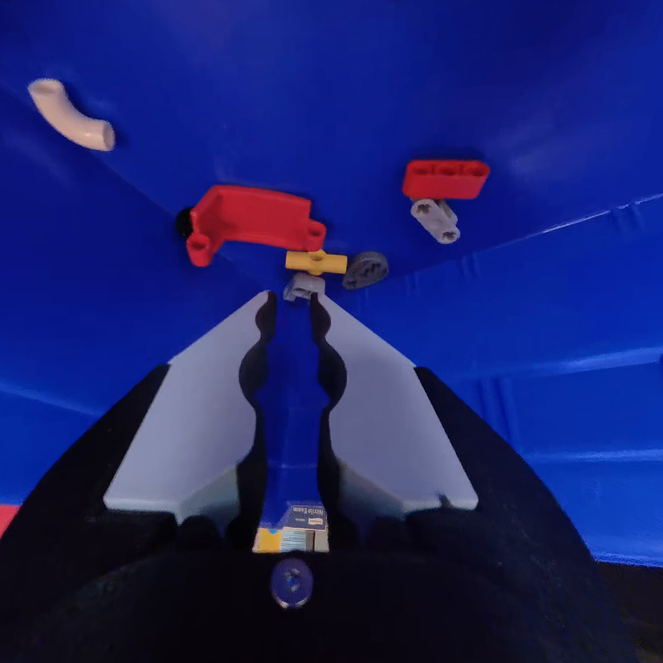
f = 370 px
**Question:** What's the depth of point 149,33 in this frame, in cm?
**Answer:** approximately 8.4 cm

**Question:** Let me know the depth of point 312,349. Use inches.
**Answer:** approximately 7.1 in

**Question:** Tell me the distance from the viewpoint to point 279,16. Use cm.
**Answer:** approximately 8.3 cm

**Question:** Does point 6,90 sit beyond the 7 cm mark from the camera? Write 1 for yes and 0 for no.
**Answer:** 1

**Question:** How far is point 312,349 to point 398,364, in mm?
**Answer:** approximately 87 mm

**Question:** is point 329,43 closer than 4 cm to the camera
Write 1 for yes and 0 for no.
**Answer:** 0

